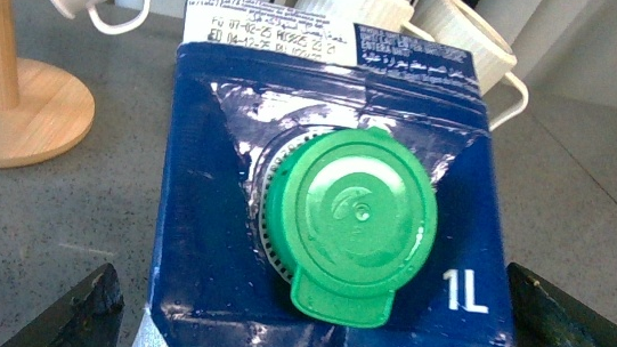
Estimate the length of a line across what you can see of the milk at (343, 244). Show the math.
Real span: about 6.3 cm
Edge pixels: (159, 214), (504, 271)
Span in pixels = sqrt((504 - 159)^2 + (271 - 214)^2) = 350 px
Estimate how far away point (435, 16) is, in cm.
34.0
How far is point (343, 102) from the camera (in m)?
0.091
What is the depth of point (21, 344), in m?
0.072
